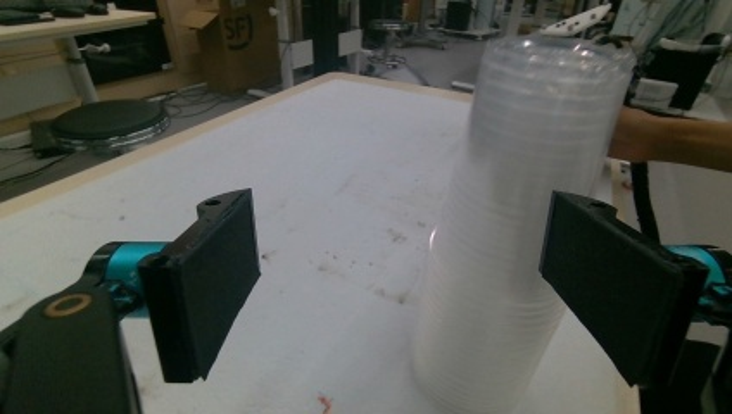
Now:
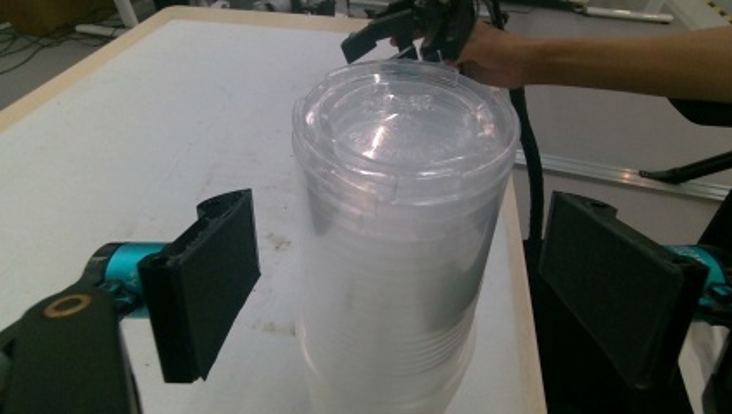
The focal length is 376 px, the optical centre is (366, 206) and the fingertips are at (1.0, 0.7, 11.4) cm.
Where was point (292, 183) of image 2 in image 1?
[415, 197]
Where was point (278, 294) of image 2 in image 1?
[391, 271]
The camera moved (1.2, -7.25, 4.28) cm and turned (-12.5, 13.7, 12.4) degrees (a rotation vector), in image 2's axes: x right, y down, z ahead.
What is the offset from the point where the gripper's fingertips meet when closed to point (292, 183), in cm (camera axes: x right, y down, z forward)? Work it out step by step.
Match in image 1: (415, 197)
Lens distortion: small
Corrected for the turn = (415, 197) rotated by (12.5, -13.7, -12.4) degrees = (313, 113)
Disparity in y = 113 − 183 = -70 px
Pixels from centre = 113 − 206 = -93 px
Depth = (focal length × move down − pixels from centre × move ahead) ÷ disparity = (376 × (-7.25) − (-93) × 4.28) ÷ (-70) = (-2726 − (-398.04)) ÷ (-70) = -2327.96 ÷ (-70) = 33.3 cm
Right of the camera = (x − centre x) × depth ÷ focal length = (292 − 366) × 33.3 ÷ 376 = -6.6 cm
Down from the camera = (y − centre y) × depth ÷ focal length = (183 − 206) × 33.3 ÷ 376 = -2.0 cm
From the fingertips = (right, down, depth) − fingertips = (-6.6, -2.0, 33.3) − (1.0, 0.7, 11.4) = (-7.6, -2.7, 21.9) cm
If I closed now, would that point be between the fingertips? no
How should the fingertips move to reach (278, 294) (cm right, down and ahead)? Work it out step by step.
Match in image 1: (391, 271)
Lens distortion: small
Corrected for the turn = (391, 271) rotated by (12.5, -13.7, -12.4) degrees = (306, 192)
Disparity in y = 192 − 294 = -102 px
Pixels from centre = 192 − 206 = -14 px
Depth = (focal length × move down − pixels from centre × move ahead) ÷ disparity = (376 × (-7.25) − (-14) × 4.28) ÷ (-102) = (-2726 − (-59.92)) ÷ (-102) = -2666.08 ÷ (-102) = 26.1 cm
Right of the camera = (x − centre x) × depth ÷ focal length = (278 − 366) × 26.1 ÷ 376 = -6.1 cm
Down from the camera = (y − centre y) × depth ÷ focal length = (294 − 206) × 26.1 ÷ 376 = 6.1 cm
From the fingertips = (right, down, depth) − fingertips = (-6.1, 6.1, 26.1) − (1.0, 0.7, 11.4) = (-7.1, 5.4, 14.7) cm
If I closed now, would that point be between the fingertips? no
